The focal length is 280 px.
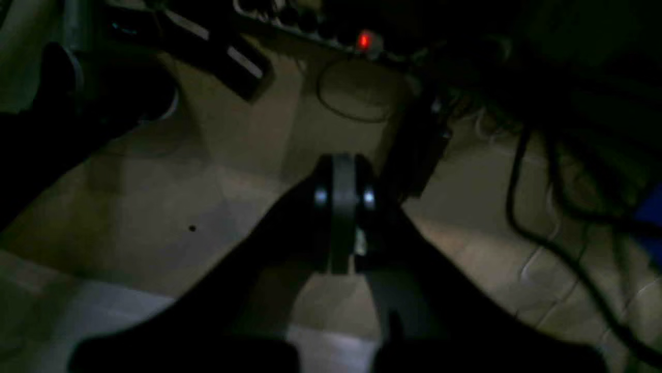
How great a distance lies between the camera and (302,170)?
2.653ft

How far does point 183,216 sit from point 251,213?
0.747ft

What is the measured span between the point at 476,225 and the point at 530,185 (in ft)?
0.613

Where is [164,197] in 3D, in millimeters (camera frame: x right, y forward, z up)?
(-541, 879, -24)

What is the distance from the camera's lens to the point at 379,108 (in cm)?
72.1

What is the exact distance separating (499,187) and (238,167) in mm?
759

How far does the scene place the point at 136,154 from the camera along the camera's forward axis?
0.817 meters

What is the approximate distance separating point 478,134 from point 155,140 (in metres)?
0.894

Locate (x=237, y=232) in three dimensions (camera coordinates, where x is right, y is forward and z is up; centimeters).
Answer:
(-32.6, 92.7, -14.3)

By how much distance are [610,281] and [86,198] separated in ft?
5.773

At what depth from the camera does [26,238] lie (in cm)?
99.5

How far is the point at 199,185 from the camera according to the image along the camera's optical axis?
85.2cm

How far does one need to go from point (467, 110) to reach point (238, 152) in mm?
628

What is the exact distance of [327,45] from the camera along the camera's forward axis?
594 mm

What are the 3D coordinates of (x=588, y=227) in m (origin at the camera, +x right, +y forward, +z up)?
(0.774, 0.854, -0.117)

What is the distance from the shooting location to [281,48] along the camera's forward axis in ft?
2.207

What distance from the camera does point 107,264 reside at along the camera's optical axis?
3.382 feet

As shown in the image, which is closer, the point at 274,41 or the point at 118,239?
the point at 274,41

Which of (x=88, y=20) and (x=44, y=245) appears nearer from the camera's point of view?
(x=88, y=20)

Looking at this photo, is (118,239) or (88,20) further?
(118,239)

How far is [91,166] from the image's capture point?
0.844 m
